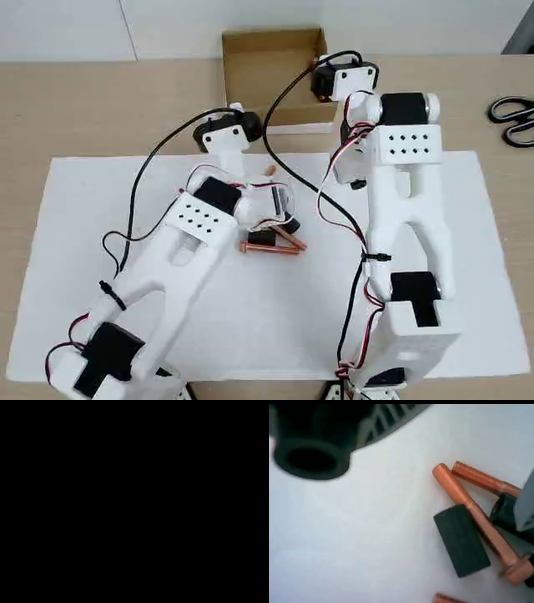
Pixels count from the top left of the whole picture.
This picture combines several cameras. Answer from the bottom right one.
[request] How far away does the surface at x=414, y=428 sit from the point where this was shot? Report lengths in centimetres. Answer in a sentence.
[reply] The surface at x=414, y=428 lies at roughly 19.7 centimetres from the camera.
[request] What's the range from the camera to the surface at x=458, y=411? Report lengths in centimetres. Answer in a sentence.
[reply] The surface at x=458, y=411 appears at a camera distance of 19.3 centimetres.
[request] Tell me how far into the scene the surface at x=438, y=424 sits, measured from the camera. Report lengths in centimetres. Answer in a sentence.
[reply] The camera sees the surface at x=438, y=424 at a depth of 19.7 centimetres.
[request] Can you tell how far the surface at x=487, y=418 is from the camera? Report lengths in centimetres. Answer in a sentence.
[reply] The surface at x=487, y=418 appears at a camera distance of 19.3 centimetres.
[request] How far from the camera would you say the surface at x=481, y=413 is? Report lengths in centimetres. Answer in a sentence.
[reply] Measured from the camera, the surface at x=481, y=413 is 19.3 centimetres away.
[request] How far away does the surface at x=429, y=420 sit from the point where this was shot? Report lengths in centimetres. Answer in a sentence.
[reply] The surface at x=429, y=420 sits 19.5 centimetres from the camera.
